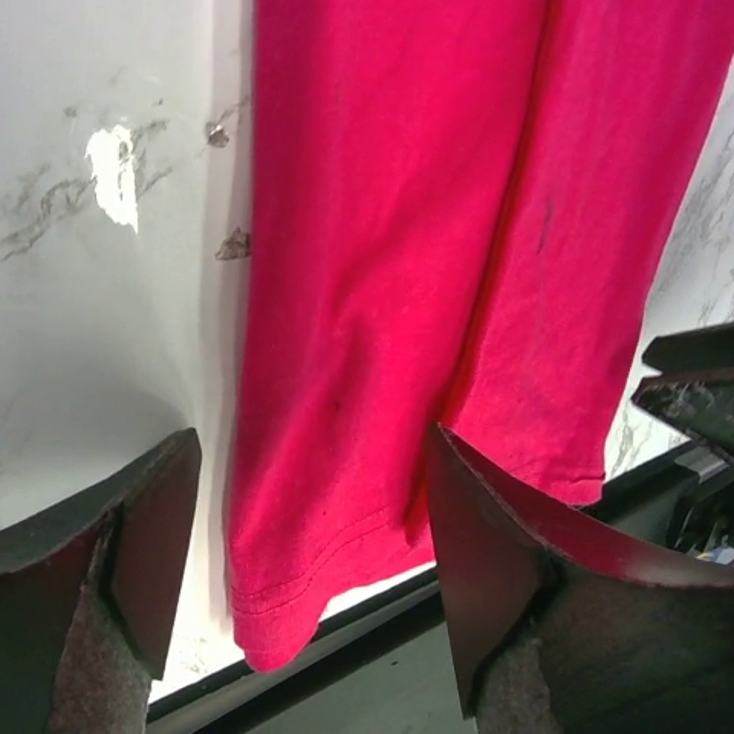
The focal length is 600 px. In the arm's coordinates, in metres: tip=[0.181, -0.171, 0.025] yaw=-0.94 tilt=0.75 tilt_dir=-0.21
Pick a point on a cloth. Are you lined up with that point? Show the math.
Cloth: pixel (450, 146)
Going straight down, the gripper lands at: (284, 427)
Offset right in the picture ≈ 0.054 m
Offset up in the picture ≈ 0.068 m
Picture right, in the arm's axes = (cos(yaw), sin(yaw)) = (cos(-0.94), sin(-0.94)) = (0.590, -0.808)
Picture up, in the arm's axes = (-sin(yaw), cos(yaw)) = (0.808, 0.590)
Move = offset right × picture right + offset up × picture up = 0.054 × (0.590, -0.808) + 0.068 × (0.808, 0.590) = (0.087, -0.004) m
Target = tip + move = (0.181, -0.171) + (0.087, -0.004) = (0.268, -0.175) m
Length of the move = √(0.087² + (-0.004)²) = 0.087 m
Lined up (within 0.02 m)? 0.087 ≥ 0.02, so no
